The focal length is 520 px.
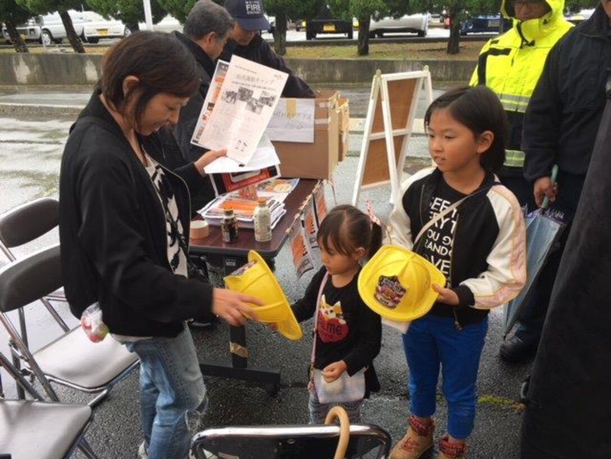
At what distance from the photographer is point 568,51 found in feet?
7.45

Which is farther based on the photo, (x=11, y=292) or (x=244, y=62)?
(x=244, y=62)

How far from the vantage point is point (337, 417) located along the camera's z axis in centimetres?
124

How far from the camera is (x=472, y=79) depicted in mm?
2900

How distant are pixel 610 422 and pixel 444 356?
23.7 inches

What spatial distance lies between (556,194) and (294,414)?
5.55 ft

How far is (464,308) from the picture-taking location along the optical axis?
6.19 feet

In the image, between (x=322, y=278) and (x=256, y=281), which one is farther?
(x=322, y=278)

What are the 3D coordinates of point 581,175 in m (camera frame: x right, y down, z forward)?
(1.26, -0.25, 2.37)

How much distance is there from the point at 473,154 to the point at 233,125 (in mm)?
1159

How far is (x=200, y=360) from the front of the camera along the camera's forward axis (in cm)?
290

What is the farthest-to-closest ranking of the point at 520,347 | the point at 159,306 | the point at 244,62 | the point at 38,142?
the point at 38,142
the point at 520,347
the point at 244,62
the point at 159,306

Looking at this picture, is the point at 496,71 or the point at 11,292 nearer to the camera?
the point at 11,292

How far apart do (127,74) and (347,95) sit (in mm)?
9613

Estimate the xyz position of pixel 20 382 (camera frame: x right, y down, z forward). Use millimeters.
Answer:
(-1139, 610, 2070)

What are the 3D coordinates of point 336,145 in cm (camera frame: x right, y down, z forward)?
(20, -54, 334)

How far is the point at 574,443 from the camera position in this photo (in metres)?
1.71

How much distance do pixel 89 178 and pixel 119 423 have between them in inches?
69.3

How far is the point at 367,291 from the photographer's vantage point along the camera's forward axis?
1.68 meters

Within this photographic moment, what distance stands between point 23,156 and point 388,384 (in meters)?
6.49

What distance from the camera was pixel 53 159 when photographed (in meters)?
7.06

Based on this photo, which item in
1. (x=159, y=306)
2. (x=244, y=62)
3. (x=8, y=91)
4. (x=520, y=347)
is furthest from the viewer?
(x=8, y=91)

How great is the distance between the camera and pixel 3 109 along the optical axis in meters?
10.1
